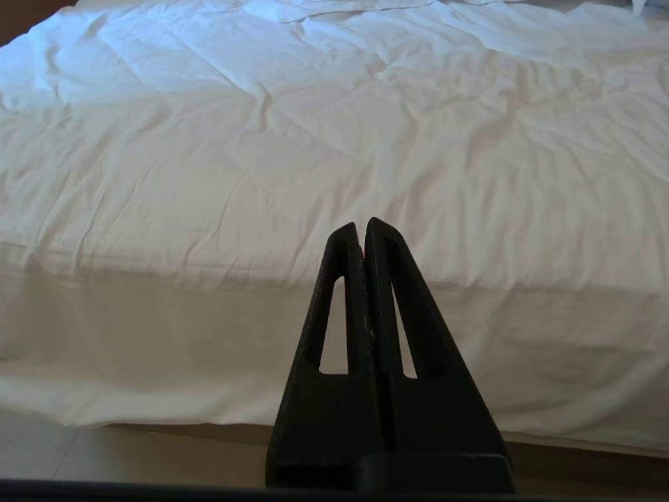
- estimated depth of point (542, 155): 0.47 meters
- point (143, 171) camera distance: 0.47 meters
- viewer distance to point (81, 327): 0.48 meters
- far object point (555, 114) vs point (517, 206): point (555, 114)
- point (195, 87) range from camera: 0.61 meters
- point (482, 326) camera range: 0.41 meters
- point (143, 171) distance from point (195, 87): 0.20 meters
